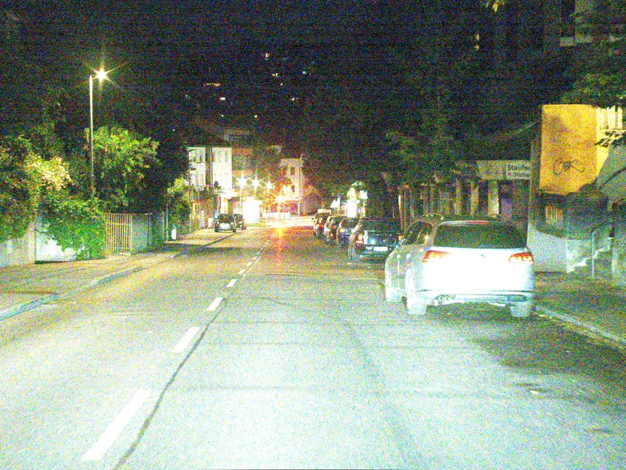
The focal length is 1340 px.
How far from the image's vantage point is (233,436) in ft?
29.7

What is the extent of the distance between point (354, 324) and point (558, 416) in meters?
7.81

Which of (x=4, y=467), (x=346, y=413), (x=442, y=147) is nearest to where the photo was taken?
(x=4, y=467)

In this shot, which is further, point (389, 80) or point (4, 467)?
point (389, 80)

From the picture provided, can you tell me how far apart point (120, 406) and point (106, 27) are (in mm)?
39887

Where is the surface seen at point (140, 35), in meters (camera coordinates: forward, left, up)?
(52.95, 6.81, 7.85)

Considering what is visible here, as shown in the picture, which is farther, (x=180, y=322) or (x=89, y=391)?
(x=180, y=322)

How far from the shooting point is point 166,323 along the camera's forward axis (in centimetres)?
1817

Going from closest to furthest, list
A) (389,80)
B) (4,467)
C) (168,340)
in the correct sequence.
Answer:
(4,467) < (168,340) < (389,80)

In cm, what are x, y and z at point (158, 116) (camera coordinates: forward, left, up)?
(5763, 665, 504)

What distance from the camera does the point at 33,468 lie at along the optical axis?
8022mm

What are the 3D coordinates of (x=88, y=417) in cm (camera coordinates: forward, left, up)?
(994, 167, -135)

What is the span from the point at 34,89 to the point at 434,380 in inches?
1047

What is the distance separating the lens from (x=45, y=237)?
130 feet

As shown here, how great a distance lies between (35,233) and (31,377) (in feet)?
84.5

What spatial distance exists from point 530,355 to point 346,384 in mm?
3414

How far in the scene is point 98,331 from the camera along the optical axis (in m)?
17.1

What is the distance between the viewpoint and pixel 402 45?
49919mm

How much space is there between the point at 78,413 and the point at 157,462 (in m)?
2.15

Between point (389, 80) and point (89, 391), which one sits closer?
point (89, 391)

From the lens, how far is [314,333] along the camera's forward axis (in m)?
16.6

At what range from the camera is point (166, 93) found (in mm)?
51265

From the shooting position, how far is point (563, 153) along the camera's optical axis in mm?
31935
